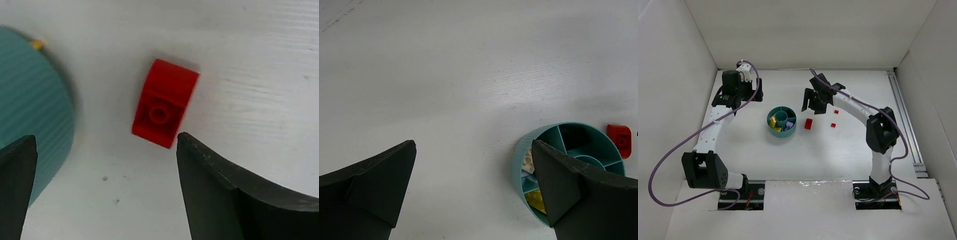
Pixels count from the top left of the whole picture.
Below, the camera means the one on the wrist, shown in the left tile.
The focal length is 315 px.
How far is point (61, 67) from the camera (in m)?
0.254
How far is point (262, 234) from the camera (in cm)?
6.1
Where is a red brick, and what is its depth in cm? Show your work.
Position in the image: (164, 102)
Endpoints: (148, 140), (177, 65)
Apparent size = sqrt((177 - 148)^2 + (140 - 65)^2) = 80 px
Physical size: about 5.8 cm
Depth = focal length * physical size / apparent size = 315 * 5.8 / 80 = 22.8 cm
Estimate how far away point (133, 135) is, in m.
0.257
